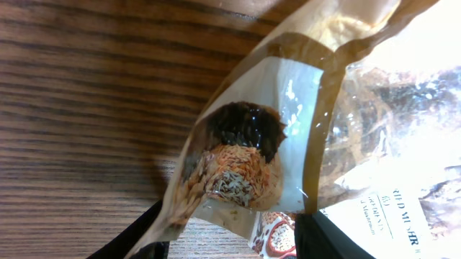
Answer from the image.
Input: Sideways distance, fingertips to the bag @ [325, 130] (cm)?
Output: 3.6 cm to the right
Input: How much reach is still needed along the approach axis to get level with the bag @ [325, 130] (cm)?
Output: ~0.7 cm
